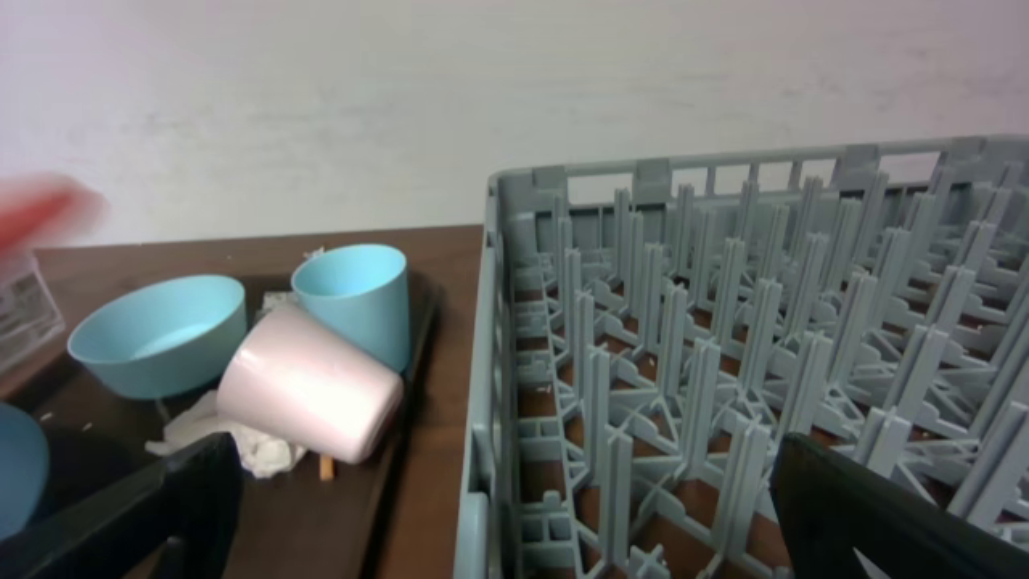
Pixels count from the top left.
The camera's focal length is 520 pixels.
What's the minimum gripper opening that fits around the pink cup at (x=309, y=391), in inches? 3.5 in
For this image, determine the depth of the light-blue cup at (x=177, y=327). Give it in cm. Depth: 44.9 cm.
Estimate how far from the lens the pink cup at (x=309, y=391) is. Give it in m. Estimated at 0.290 m.
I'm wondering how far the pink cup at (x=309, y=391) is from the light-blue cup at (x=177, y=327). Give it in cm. That's roughly 23.9 cm.
